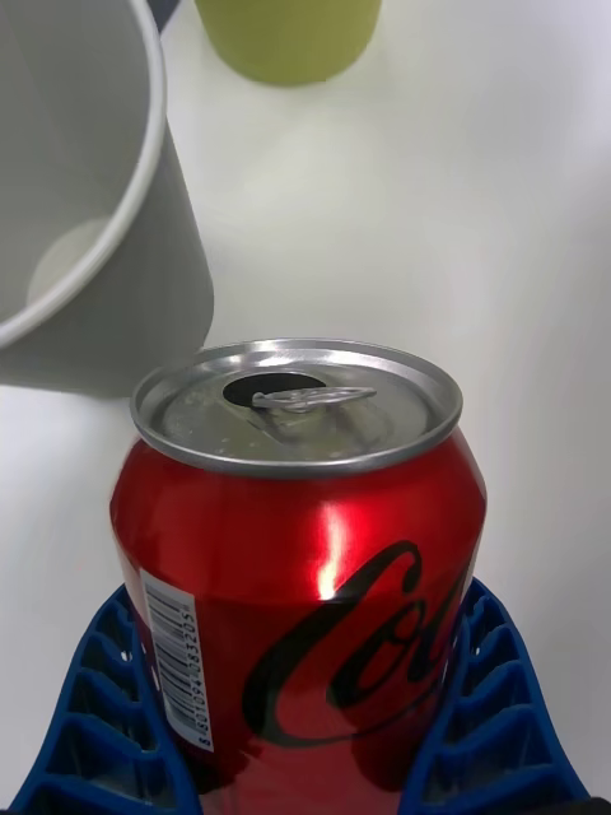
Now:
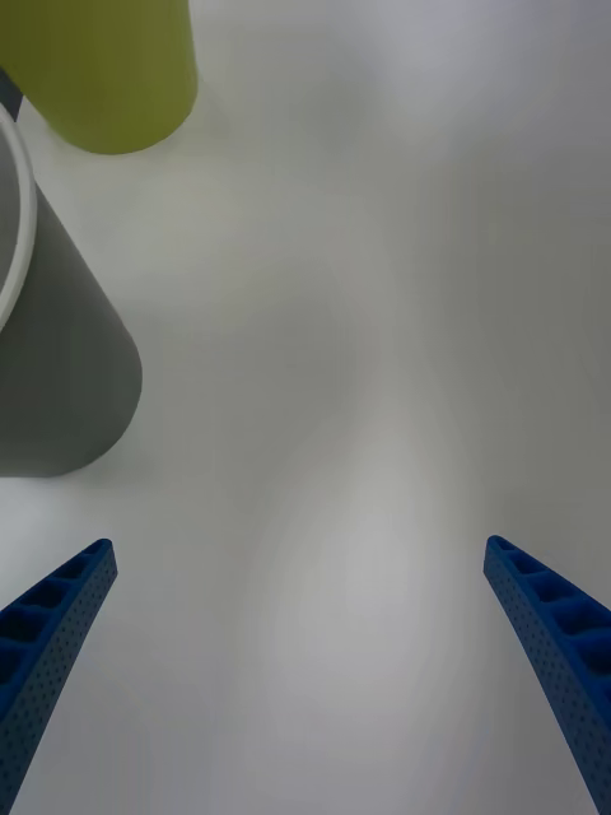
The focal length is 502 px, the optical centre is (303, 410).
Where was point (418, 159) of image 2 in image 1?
[575, 197]
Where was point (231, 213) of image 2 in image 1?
[355, 188]
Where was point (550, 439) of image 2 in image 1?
[592, 547]
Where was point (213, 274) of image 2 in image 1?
[314, 248]
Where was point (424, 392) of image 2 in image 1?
[482, 450]
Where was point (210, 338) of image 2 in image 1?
[288, 314]
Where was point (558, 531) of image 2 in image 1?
[561, 641]
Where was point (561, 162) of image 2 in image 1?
out of view
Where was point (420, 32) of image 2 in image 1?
out of view
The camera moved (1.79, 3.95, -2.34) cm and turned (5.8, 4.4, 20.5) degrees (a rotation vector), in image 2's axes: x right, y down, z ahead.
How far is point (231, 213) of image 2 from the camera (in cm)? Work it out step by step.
Same point in image 1: (355, 188)
Lens distortion: small
Without the rotation = (355, 188) rotated by (-5.8, -4.4, -20.5) degrees = (247, 248)
Disparity in y = 248 - 213 = 35 px
Pixels from centre = 248 - 410 = -162 px
Depth = (focal length × move down - pixels from centre × move ahead) / disparity = (502 × 3.95 - (-162) × (-2.34)) / 35 = (1982.9 - 379.08) / 35 = 1603.82 / 35 = 45.8 cm
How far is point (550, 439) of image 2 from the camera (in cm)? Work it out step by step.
Same point in image 1: (592, 547)
Lens distortion: small
Without the rotation = (592, 547) rotated by (-5.8, -4.4, -20.5) degrees = (586, 492)
Disparity in y = 492 - 439 = 53 px
Pixels from centre = 492 - 410 = 82 px
Depth = (focal length × move down - pixels from centre × move ahead) / disparity = (502 × 3.95 - 82 × (-2.34)) / 53 = (1982.9 - (-191.88)) / 53 = 2174.78 / 53 = 41.0 cm
